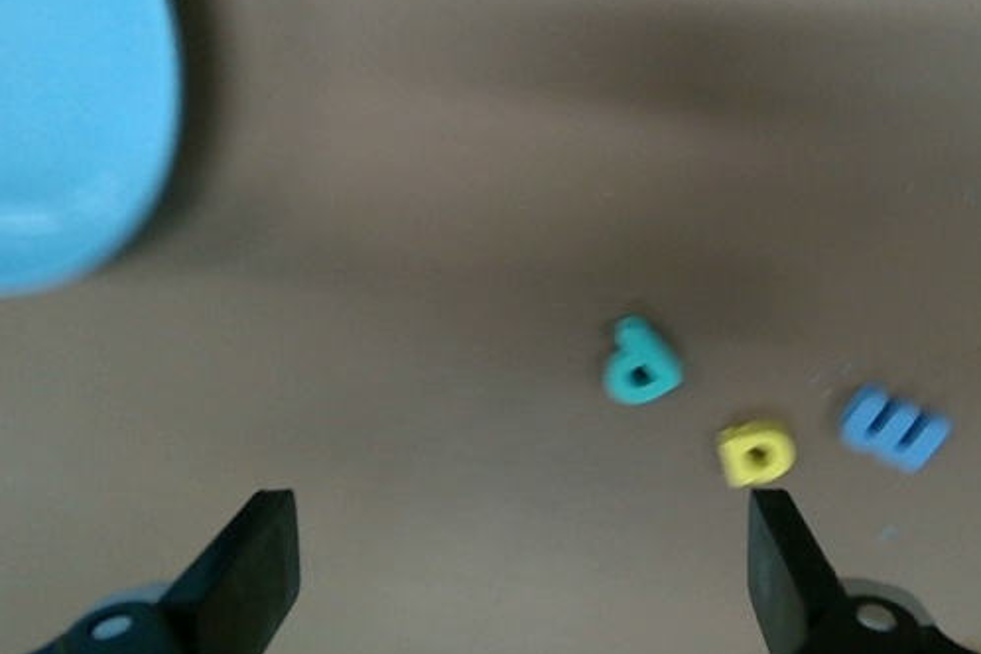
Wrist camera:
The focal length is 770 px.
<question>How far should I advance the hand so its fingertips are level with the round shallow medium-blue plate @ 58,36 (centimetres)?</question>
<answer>10.0 cm</answer>
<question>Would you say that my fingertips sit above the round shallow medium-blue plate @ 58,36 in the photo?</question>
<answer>no</answer>
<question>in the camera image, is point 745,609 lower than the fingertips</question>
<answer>yes</answer>
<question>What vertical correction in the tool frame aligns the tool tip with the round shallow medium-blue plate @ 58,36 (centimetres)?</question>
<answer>up 11.5 cm</answer>
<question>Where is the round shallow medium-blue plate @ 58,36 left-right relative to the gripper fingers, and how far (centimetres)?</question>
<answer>left 16.3 cm</answer>
